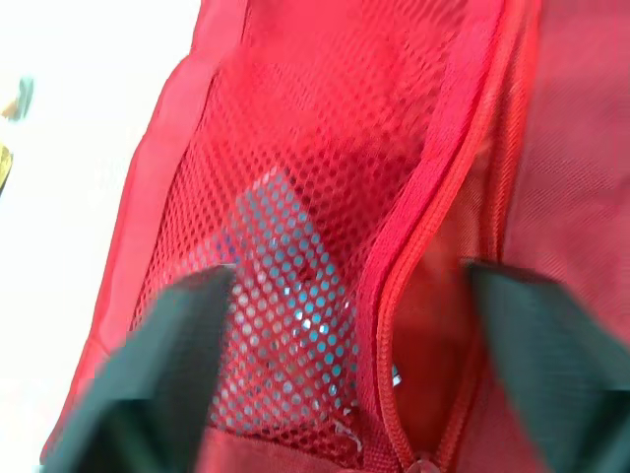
**At what distance from the camera does the spot at column 283, row 246 appear? In millimeters, please. Roughly is fine.**
116 millimeters

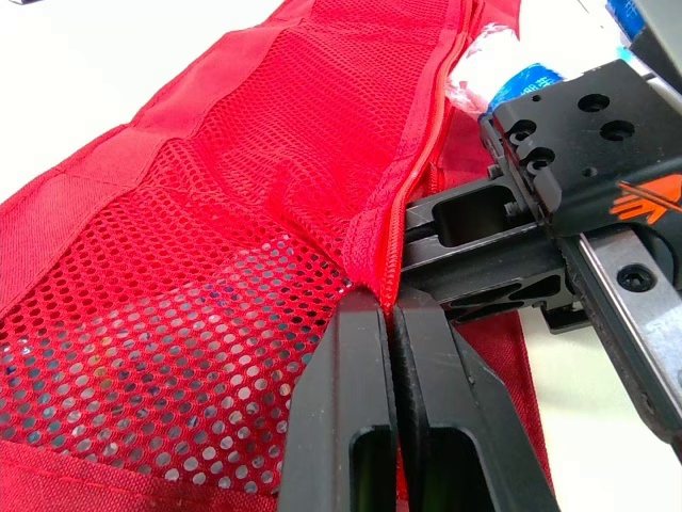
**At what distance from the camera does the spot at column 242, row 245 appear? In millimeters, please. Roughly is fine.**
133 millimeters

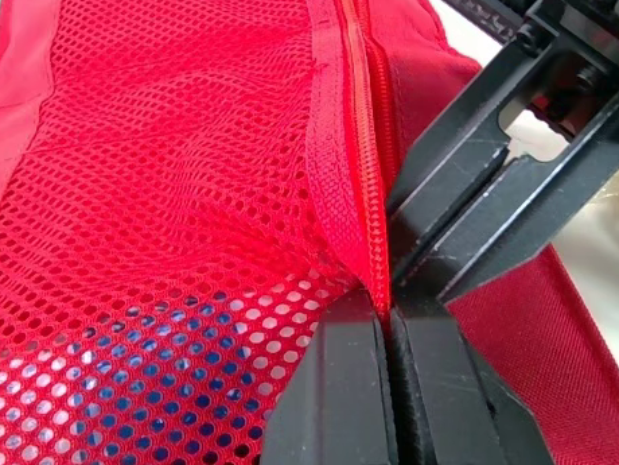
**At what distance from the camera does the spot at column 520, row 7 appear? In millimeters, please. Roughly is fine.**
115 millimeters

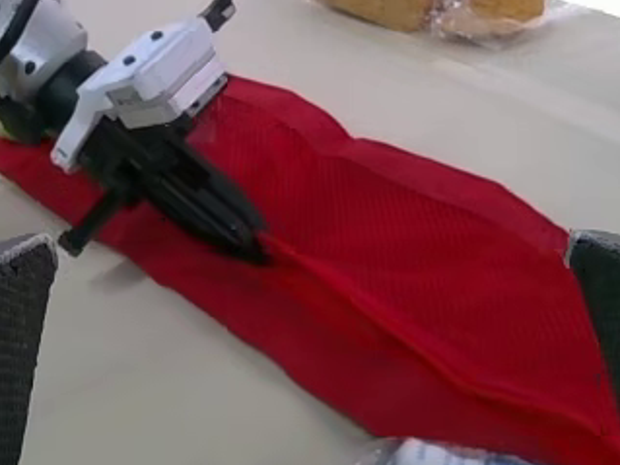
**At what distance from the camera does the spot at column 358, row 388 appear? In millimeters, please. Roughly is fine.**
331 millimeters

